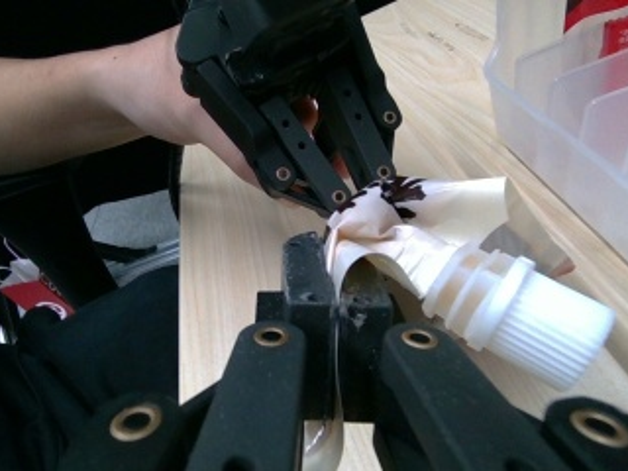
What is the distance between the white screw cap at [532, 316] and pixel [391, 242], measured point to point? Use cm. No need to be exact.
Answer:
I'd say 3 cm.
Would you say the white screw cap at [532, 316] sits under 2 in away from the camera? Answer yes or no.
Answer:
no
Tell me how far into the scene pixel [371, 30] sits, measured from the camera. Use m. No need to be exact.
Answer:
Maybe 0.46 m.
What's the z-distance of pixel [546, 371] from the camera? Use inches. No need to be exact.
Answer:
Its depth is about 4 in.
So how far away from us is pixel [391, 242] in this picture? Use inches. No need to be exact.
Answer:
Close to 4 in.
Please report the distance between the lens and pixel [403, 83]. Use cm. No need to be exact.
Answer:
Somewhere near 36 cm.
